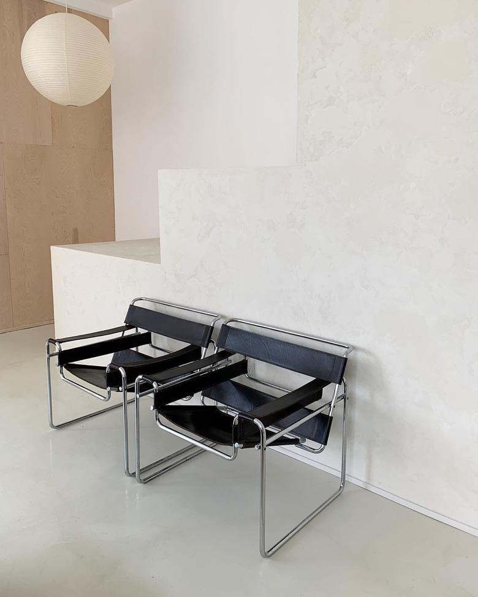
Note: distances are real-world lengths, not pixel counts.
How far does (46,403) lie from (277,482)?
164 cm

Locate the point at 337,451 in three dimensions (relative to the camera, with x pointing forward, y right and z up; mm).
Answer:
(2562, 463, -716)

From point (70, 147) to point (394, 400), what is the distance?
423 cm

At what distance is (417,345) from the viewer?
222cm

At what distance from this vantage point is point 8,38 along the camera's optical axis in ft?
15.5

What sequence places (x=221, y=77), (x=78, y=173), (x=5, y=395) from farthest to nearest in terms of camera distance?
1. (x=78, y=173)
2. (x=221, y=77)
3. (x=5, y=395)

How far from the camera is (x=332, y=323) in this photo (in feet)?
8.12

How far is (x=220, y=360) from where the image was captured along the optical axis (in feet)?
8.98

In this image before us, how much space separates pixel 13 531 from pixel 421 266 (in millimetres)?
1914

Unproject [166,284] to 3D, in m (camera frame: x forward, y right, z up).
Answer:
(3.24, -0.43, 0.08)

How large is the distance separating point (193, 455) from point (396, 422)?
3.39 ft

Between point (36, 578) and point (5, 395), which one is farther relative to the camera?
point (5, 395)

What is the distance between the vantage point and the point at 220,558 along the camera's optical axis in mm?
2014

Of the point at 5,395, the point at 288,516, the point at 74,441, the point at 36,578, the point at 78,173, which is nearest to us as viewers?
the point at 36,578

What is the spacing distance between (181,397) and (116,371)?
0.52 metres

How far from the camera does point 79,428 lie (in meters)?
3.06

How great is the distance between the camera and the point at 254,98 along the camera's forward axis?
4.33 m

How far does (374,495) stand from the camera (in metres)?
2.41

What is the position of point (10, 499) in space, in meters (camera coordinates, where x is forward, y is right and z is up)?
(2.37, -0.99, -0.87)

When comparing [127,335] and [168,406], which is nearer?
[168,406]

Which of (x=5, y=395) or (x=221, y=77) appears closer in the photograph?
(x=5, y=395)

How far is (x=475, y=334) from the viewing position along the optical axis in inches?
81.0

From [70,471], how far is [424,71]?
2318 millimetres
